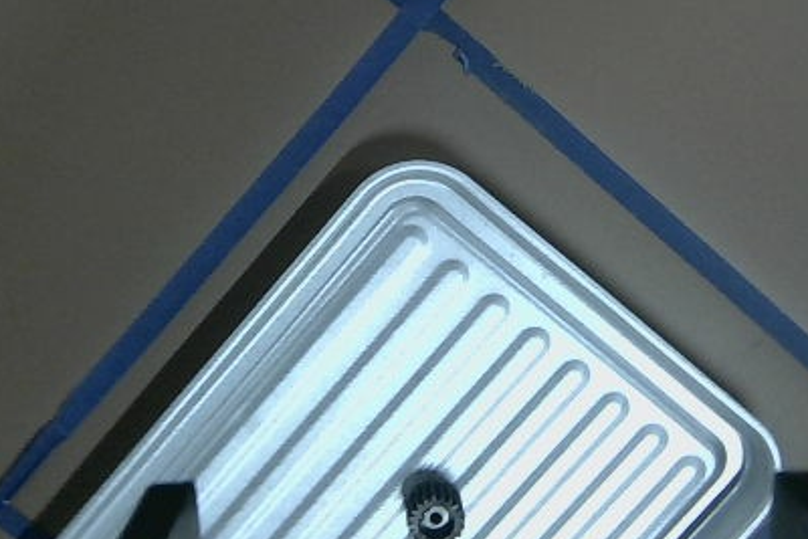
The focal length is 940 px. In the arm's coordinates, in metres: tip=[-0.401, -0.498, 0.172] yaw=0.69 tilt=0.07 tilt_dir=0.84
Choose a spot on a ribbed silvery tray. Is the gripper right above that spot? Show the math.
Ribbed silvery tray: at (609, 303)
Where the gripper would land: (409, 272)
Error right in the picture ≈ 0.072 m
Error up in the picture ≈ -0.012 m
Picture right, in the arm's axes = (cos(yaw), sin(yaw)) = (cos(0.69), sin(0.69)) = (0.771, 0.637)
Picture up, in the arm's axes = (-sin(yaw), cos(yaw)) = (-0.637, 0.771)
Move = error right · picture right + error up · picture up = 0.072 · (0.771, 0.637) + (-0.012) · (-0.637, 0.771) = (0.063, 0.037) m
Goal = tip + move = (-0.401, -0.498) + (0.063, 0.037) = (-0.338, -0.461) m
Length of the move = √(0.063² + 0.037²) = 0.073 m
Lined up (within 0.02 m)? 0.073 ≥ 0.02, so no
